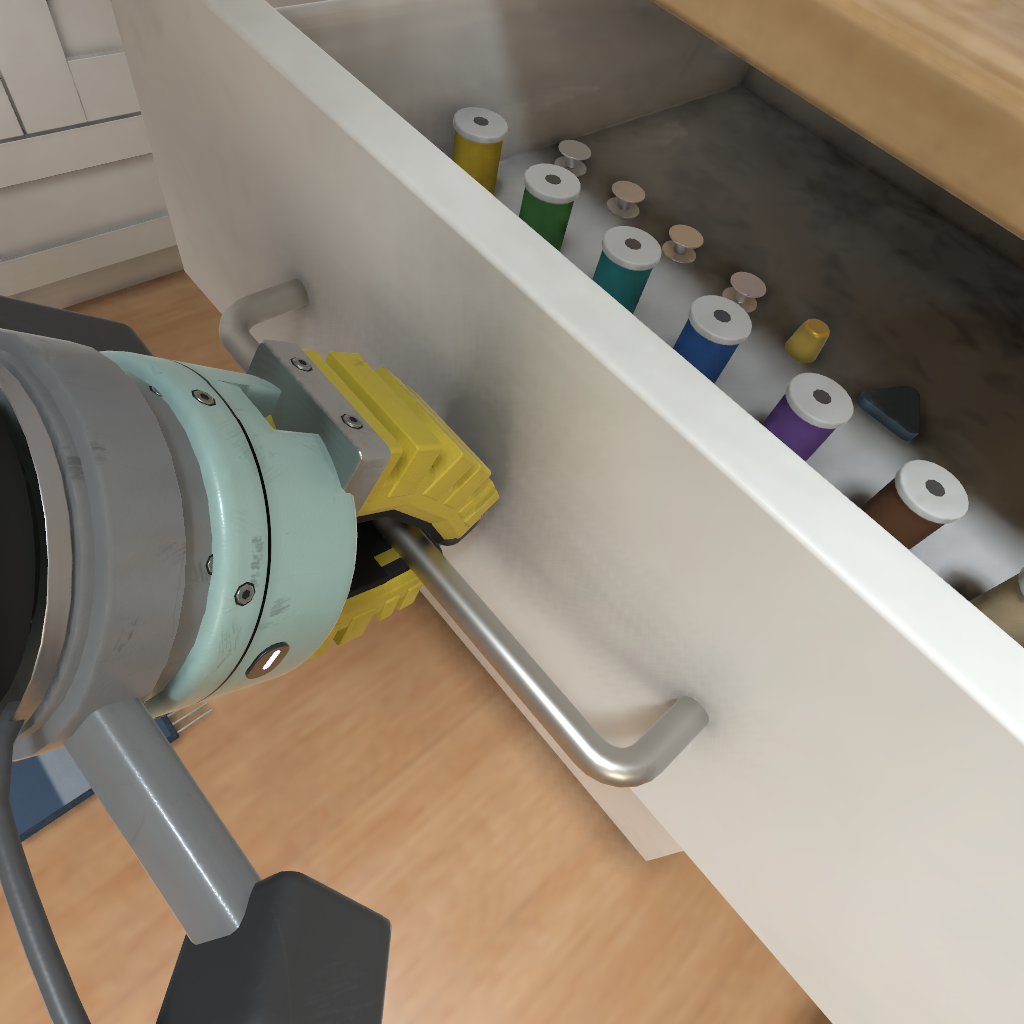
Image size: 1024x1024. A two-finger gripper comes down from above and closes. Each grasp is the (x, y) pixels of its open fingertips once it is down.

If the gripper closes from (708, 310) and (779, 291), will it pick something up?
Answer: Yes

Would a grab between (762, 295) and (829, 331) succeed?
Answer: No

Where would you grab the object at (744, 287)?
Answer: [[706, 279], [774, 313]]

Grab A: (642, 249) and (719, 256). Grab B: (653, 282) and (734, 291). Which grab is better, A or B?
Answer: A

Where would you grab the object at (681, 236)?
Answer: [[646, 235], [713, 263]]

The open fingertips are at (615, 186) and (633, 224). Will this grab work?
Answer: Yes

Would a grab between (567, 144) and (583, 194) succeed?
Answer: No

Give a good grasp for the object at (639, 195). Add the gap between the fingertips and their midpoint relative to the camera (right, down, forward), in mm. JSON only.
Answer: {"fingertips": [[591, 193], [656, 215]], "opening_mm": 42, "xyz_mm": [67, -186, 402]}

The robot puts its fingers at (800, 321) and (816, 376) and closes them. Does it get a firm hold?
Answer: Yes

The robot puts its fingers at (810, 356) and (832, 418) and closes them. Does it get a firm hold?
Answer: No

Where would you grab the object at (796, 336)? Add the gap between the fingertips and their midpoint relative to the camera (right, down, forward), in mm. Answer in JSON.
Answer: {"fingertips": [[772, 328], [834, 366]], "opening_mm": 38, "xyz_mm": [156, -88, 357]}

